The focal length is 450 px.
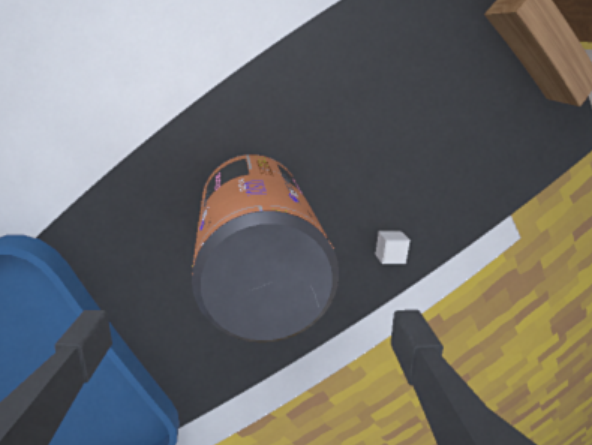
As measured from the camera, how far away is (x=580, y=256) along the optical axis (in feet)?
3.851

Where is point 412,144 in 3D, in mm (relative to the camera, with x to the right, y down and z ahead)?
(83, -55, 311)

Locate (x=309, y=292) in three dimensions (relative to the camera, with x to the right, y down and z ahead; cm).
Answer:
(0.6, 3.1, 19.9)

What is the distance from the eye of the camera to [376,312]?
0.357 m

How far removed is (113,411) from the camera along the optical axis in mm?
352

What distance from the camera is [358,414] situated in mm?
1245

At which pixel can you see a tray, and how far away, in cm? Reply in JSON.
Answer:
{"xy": [14, 337], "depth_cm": 31.3}

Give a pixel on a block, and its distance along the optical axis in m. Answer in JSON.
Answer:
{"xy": [391, 247], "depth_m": 0.316}

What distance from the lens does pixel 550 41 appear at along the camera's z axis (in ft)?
0.836

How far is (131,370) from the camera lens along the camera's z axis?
31.9 cm

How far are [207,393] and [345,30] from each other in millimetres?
304

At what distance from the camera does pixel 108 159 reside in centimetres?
28.3

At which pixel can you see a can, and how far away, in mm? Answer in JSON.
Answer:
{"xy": [261, 253], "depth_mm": 189}

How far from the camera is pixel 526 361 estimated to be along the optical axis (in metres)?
1.289
